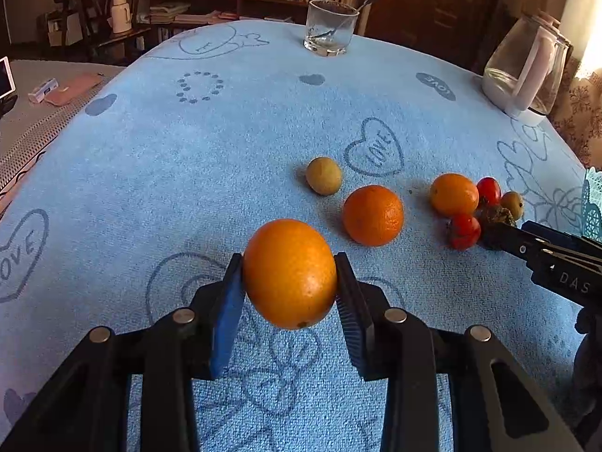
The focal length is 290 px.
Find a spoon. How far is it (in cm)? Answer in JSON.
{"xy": [343, 24], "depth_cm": 37.2}
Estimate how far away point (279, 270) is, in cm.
9.7
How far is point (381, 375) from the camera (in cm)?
6.3
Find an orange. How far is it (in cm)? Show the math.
Pixel: (288, 259)
Endpoints: (244, 285), (334, 262)
Size in the image = sqrt((334 - 244)**2 + (285 - 262)**2) = 93 px
True size ~ 3.4 cm
Distance = focal length * true size / size in the image = 290 * 3.4 / 93 = 10.6 cm
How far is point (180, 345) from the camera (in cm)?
6.3
